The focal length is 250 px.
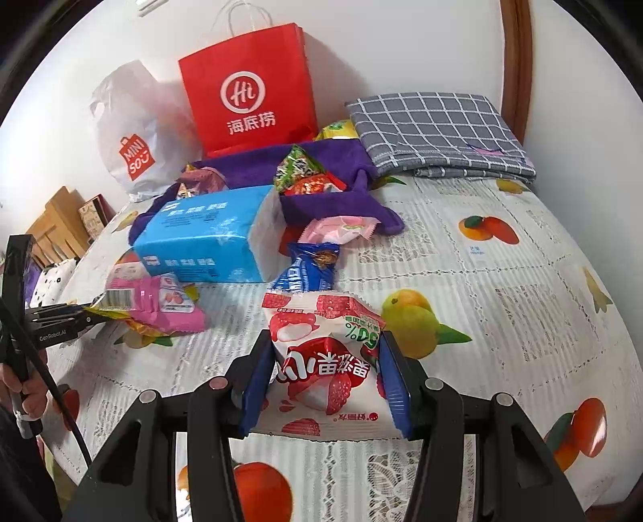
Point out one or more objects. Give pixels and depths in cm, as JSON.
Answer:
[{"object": "red-and-white lychee packet", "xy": [325, 361], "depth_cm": 9.8}, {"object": "blue candy wrapper", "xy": [309, 267], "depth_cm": 20.8}, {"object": "whole grey checked cloth", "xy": [438, 133], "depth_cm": 36.7}]

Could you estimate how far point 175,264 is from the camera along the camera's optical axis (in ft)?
0.723

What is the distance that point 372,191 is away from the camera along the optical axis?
1.030 ft

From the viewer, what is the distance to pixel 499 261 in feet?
0.681

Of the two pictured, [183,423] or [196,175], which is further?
[196,175]

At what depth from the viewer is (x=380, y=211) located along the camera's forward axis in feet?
0.813

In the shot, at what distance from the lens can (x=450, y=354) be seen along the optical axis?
0.155 m

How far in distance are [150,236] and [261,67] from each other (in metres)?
0.333

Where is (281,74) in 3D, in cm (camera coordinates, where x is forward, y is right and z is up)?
(31.5, -7.6, 33.8)

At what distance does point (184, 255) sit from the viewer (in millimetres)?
210

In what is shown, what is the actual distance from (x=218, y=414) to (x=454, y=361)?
152 millimetres

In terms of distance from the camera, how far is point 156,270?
23.1 cm

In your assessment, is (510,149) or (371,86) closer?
(510,149)

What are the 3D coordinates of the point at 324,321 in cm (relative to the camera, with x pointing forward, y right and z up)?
(10.9, -0.1, -2.1)

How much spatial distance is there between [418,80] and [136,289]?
1.959 feet

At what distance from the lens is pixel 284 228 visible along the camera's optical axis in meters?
0.274

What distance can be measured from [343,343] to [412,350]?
0.275 feet

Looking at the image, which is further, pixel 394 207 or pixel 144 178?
pixel 144 178
